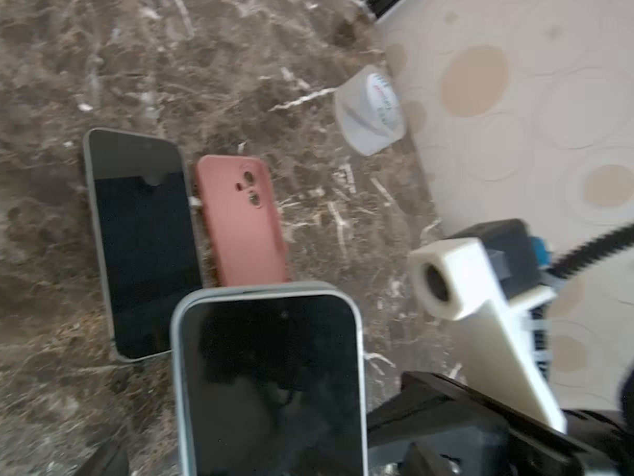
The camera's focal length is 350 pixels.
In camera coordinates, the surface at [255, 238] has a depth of 0.308 m.
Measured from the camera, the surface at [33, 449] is 0.155 m away.
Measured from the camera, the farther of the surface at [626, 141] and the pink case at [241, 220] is the surface at [626, 141].
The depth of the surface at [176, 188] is 0.255 m.
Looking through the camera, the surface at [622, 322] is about 0.584 m away.
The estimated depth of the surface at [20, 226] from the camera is 0.179 m.
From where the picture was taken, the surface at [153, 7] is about 0.299 m away.
